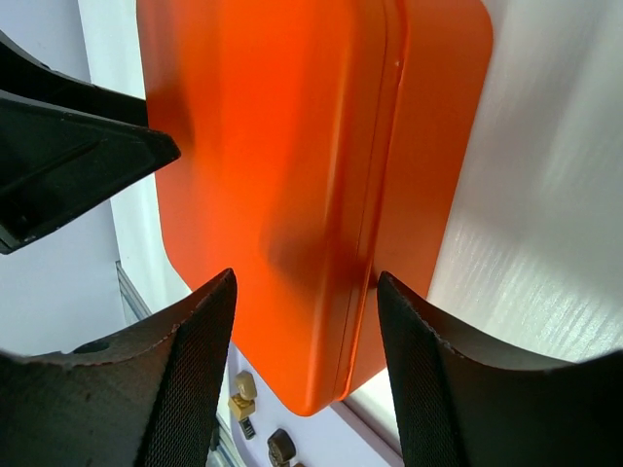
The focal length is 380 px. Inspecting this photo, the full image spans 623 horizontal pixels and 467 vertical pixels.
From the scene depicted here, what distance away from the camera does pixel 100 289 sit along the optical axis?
2.523 ft

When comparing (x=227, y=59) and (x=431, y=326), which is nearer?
(x=431, y=326)

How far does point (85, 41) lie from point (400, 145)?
2.042 ft

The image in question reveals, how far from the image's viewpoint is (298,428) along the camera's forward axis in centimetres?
33.3

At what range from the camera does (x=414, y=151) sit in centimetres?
13.0

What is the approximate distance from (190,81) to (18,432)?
0.550 ft

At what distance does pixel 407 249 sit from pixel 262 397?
0.285m

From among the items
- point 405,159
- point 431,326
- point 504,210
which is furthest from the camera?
point 504,210

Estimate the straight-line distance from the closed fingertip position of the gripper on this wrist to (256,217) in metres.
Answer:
0.034

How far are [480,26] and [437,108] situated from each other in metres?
0.032

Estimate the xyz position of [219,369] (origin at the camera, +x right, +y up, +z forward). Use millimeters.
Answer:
(-30, -43, 120)

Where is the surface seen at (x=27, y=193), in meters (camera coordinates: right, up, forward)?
(-0.125, 0.018, 0.166)

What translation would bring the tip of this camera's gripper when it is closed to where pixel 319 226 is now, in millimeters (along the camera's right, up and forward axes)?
(5, 20, -22)

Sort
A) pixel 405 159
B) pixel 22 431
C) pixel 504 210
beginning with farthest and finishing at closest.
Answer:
pixel 504 210 → pixel 405 159 → pixel 22 431

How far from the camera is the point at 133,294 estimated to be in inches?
27.74

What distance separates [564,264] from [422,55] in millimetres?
91

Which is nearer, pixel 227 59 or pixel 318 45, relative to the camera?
pixel 318 45

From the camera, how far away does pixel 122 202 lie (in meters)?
0.606

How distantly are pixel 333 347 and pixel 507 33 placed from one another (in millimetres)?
132

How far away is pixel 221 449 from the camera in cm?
53.4

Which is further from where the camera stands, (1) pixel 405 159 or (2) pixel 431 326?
(1) pixel 405 159

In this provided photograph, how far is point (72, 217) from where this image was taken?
0.177m

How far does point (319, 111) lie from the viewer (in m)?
0.114

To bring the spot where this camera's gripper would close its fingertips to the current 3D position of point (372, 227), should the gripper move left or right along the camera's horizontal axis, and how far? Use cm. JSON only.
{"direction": "right", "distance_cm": 2.3}

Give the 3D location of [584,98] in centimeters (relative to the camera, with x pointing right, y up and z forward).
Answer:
(8.7, 4.3, 12.1)

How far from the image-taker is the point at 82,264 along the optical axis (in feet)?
2.351

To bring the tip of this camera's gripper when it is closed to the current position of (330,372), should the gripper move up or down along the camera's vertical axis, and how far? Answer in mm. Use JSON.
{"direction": "down", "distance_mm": 40}
